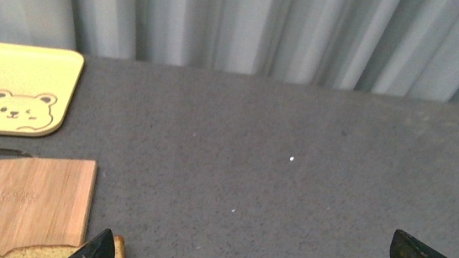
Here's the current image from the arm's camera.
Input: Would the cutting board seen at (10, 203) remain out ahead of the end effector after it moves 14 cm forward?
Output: Yes
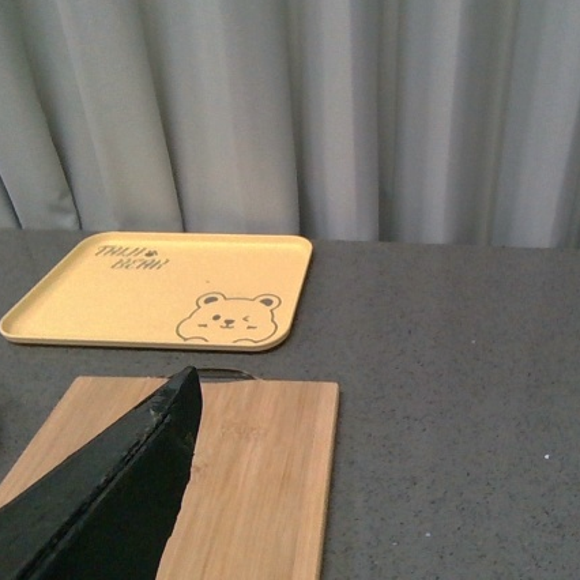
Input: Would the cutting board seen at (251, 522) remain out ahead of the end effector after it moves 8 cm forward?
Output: Yes
